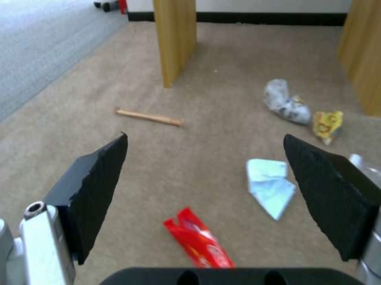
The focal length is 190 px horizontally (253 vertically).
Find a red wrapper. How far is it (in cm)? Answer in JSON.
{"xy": [198, 244], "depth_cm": 36.4}
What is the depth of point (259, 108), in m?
0.641
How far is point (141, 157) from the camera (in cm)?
55.2
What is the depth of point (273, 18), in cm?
107.8
